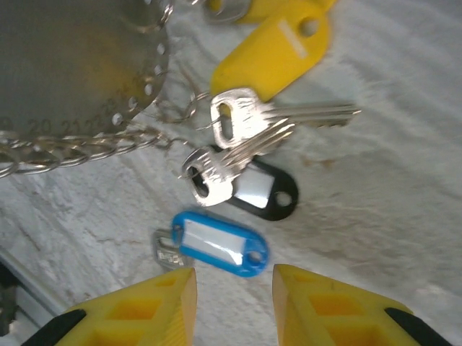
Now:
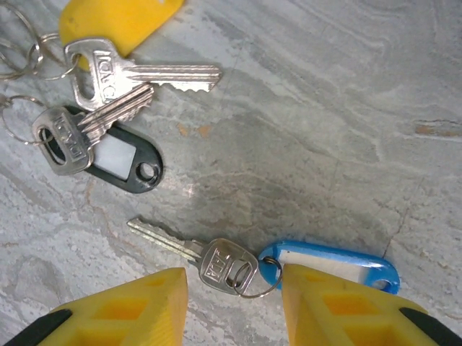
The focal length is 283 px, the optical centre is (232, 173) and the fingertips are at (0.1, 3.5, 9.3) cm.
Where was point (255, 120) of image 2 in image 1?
[383, 158]
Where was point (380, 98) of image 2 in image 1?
out of view
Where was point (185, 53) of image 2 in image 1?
[320, 94]
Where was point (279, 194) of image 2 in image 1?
[401, 235]
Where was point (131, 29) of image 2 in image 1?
[274, 78]
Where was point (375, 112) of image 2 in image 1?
out of view
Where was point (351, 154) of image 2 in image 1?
out of view
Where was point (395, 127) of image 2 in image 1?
out of view
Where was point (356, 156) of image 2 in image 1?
out of view
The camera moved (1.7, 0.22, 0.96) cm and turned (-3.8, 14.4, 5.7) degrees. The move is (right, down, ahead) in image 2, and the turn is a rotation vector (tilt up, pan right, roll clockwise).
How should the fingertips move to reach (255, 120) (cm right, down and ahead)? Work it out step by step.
In image 1: (383, 158)
Lens distortion: small
Corrected for the turn = (383, 158) rotated by (3.8, -14.4, -5.7) degrees = (299, 131)
Parallax in x = 299 - 255 = 44 px
Pixels from centre = 299 - 232 = 67 px
Depth = (focal length * move right - pixels from centre * move ahead) / parallax = (283 * 1.7 - 67 * 0.96) / 44 = (481.1 - 64.32) / 44 = 416.78 / 44 = 9.5 cm
Right of the camera = (x - centre x) * depth / focal length = (255 - 232) * 9.5 / 283 = 0.8 cm
Down from the camera = (y - centre y) * depth / focal length = (120 - 173) * 9.5 / 283 = -1.8 cm
Offset = (right, down, depth) - fingertips = (0.8, -1.8, 9.5) - (0.1, 3.5, 9.3) = (0.7, -5.3, 0.2) cm
Between the fingers? no
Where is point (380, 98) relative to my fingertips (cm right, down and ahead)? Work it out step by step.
In image 1: out of view, so can't triangulate
Depth by eye ~ 8.2 cm
Right of the camera = (x - centre x) * depth / focal length = (380 - 232) * 8.2 / 283 = 4.3 cm
Down from the camera = (y - centre y) * depth / focal length = (98 - 173) * 8.2 / 283 = -2.2 cm
Offset = (right, down, depth) - fingertips = (4.3, -2.2, 8.2) - (0.1, 3.5, 9.3) = (4.2, -5.7, -1.1) cm
Between the fingers? no
